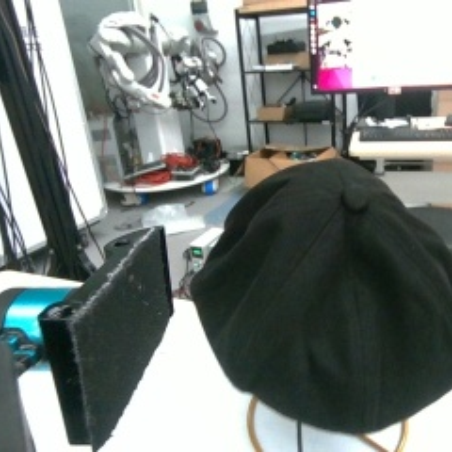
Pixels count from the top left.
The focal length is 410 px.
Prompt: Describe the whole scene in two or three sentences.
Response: A black cap rests on a stand on a white surface, with a dark, flat gripper finger beside it. Behind it is a cluttered lab or workshop with a large white robot arm, a bicycle, metal shelving and cardboard boxes. A lit monitor and a keyboard are on a desk at the right.

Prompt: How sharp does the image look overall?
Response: The image is fairly soft and low in resolution, with little fine detail in the background.

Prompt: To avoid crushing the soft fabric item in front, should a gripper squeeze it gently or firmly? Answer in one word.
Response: Gently

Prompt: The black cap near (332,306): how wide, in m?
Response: ~0.174 meters

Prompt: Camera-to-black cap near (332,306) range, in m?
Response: ~0.259 meters

